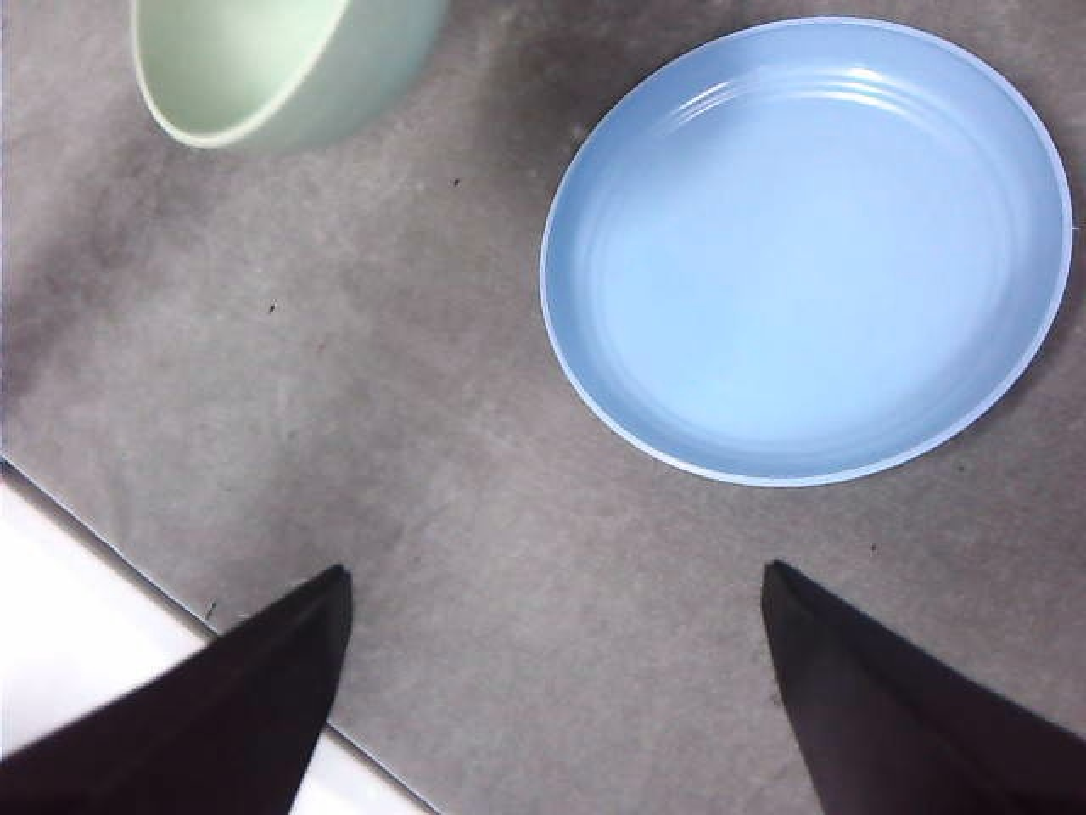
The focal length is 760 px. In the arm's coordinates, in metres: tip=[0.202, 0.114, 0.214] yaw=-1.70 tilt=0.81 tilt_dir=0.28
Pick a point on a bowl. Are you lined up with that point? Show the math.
Bowl: pixel (274, 58)
Where the gripper would land if lowered vertically: (748, 650)
Gap right in the picture: about -0.145 m
Gap up in the picture: about 0.215 m
Picture right, in the arm's axes = (cos(yaw), sin(yaw)) = (cos(-1.70), sin(-1.70)) = (-0.129, -0.992)
Picture up, in the arm's axes = (-sin(yaw), cos(yaw)) = (0.992, -0.129)
Move = gap right * picture right + gap up * picture up = -0.145 * (-0.129, -0.992) + 0.215 * (0.992, -0.129) = (0.232, 0.116) m
New position = tip + move = (0.202, 0.114) + (0.232, 0.116) = (0.434, 0.230) m
Length of the move = sqrt(0.232^2 + 0.116^2) = 0.259 m
Lined up (within 0.02 m)? 0.259 >= 0.02, so no
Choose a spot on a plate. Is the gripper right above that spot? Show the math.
Plate: pixel (806, 247)
Where the gripper would land if lowered vertically: (748, 650)
Gap right in the picture: about 0.039 m
Gap up in the picture: about 0.161 m
Picture right, in the arm's axes = (cos(yaw), sin(yaw)) = (cos(-1.70), sin(-1.70)) = (-0.129, -0.992)
Picture up, in the arm's axes = (-sin(yaw), cos(yaw)) = (0.992, -0.129)
Move = gap right * picture right + gap up * picture up = 0.039 * (-0.129, -0.992) + 0.161 * (0.992, -0.129) = (0.155, -0.059) m
New position = tip + move = (0.202, 0.114) + (0.155, -0.059) = (0.357, 0.055) m
Length of the move = sqrt(0.155^2 + (-0.059)^2) = 0.166 m
Lined up (within 0.02 m)? 0.166 >= 0.02, so no
